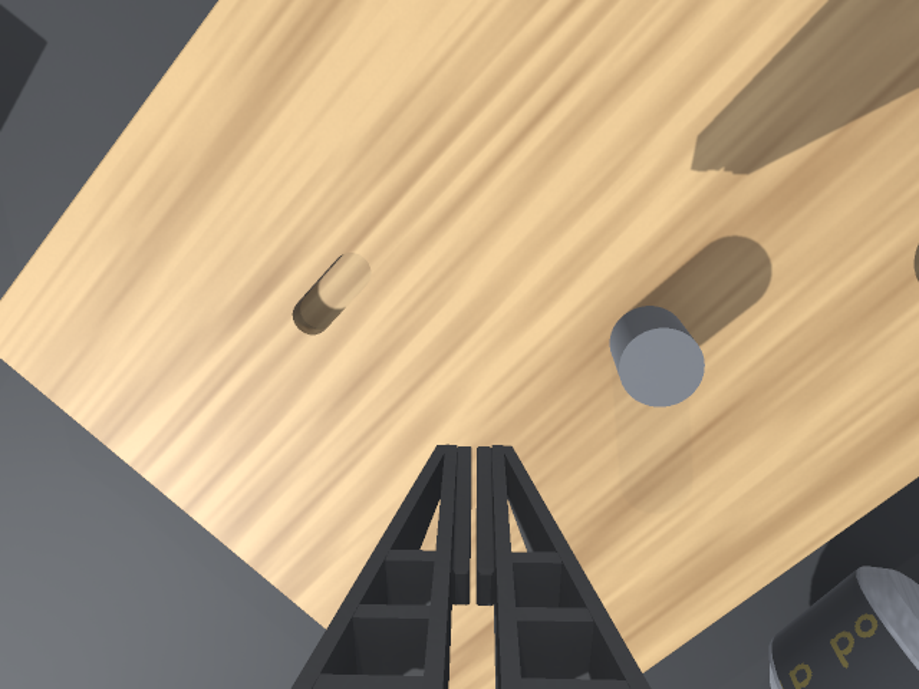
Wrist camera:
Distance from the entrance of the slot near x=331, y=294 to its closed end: 0.5 cm
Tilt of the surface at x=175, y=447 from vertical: 90°
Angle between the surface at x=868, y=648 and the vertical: 5°
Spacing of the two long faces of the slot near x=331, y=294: 0.8 cm
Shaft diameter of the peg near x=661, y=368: 1.6 cm
